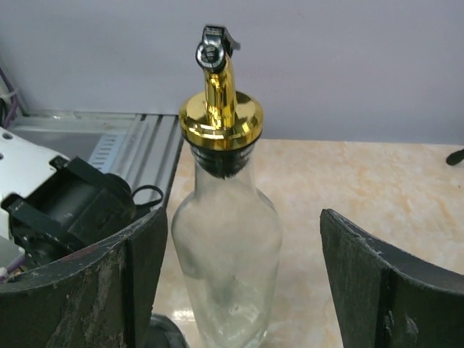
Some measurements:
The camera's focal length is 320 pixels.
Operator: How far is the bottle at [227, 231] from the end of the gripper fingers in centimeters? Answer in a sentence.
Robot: It measures 2.5cm.
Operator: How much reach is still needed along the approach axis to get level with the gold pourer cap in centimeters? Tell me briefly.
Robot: About 1.7cm, forward only.
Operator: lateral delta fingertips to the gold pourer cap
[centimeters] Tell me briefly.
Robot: Estimate: 0.8cm to the left.
